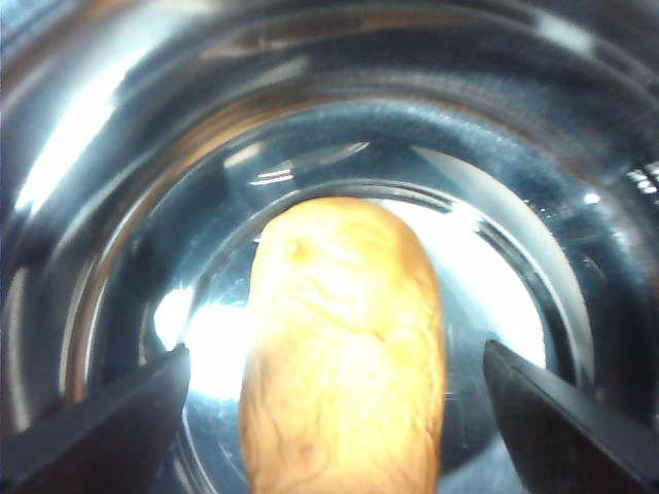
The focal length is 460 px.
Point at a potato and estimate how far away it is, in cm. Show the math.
Position in the image: (342, 398)
Edge pixels: (254, 345), (443, 345)
Span in the image = 443 − 254 = 189 px
Physical span ≈ 4.1 cm
Distance = focal length × physical span / span in the image = 460 × 4.1 / 189 = 10.0 cm
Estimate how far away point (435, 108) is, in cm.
12.6
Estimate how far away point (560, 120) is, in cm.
11.3
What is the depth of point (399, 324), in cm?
10.0
